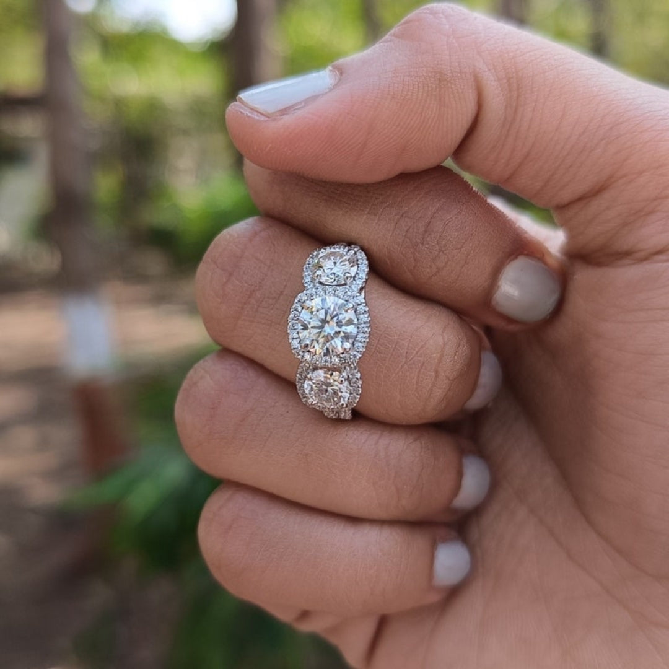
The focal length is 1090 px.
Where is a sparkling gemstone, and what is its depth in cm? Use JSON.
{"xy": [327, 326], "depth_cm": 12.9}
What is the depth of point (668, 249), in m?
0.134
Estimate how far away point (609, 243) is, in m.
0.137
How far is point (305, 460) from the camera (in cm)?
13.6
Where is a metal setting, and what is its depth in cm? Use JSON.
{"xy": [331, 329], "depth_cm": 12.9}
